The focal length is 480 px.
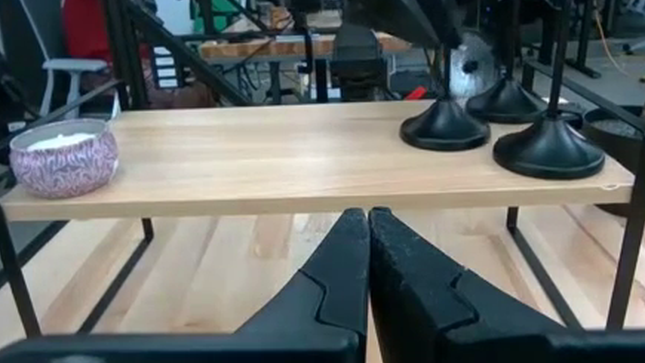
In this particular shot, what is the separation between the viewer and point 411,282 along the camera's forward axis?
7.4cm

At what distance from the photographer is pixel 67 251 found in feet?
1.709

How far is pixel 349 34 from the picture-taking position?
0.701m

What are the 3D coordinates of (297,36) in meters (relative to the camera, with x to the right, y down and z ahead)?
(-0.089, -0.516, 1.699)

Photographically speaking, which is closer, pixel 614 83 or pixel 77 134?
pixel 77 134

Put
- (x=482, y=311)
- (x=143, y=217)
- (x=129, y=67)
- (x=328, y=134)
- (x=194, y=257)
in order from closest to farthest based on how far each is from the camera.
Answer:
(x=482, y=311) → (x=143, y=217) → (x=328, y=134) → (x=194, y=257) → (x=129, y=67)

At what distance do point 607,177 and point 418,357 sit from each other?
27.2 centimetres

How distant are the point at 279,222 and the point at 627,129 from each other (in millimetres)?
407

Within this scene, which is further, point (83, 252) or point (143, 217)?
point (83, 252)

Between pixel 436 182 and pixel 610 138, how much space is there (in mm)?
292

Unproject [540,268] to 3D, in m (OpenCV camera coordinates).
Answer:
(0.201, 0.080, 0.445)

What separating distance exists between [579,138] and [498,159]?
53mm

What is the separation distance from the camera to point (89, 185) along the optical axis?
1.007ft

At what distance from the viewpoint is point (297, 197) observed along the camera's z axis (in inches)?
11.49

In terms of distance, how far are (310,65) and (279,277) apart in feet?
4.176

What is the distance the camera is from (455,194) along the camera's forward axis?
0.939 feet

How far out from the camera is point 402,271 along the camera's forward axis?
0.078 meters

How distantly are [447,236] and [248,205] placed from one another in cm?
27.8

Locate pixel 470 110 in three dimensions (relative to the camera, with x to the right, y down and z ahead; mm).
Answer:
(128, -62, 413)

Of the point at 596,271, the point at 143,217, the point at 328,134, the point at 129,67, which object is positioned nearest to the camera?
the point at 143,217

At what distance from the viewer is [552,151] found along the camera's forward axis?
0.990ft

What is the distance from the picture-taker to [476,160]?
0.324 m

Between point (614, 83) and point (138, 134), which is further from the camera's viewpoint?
point (614, 83)
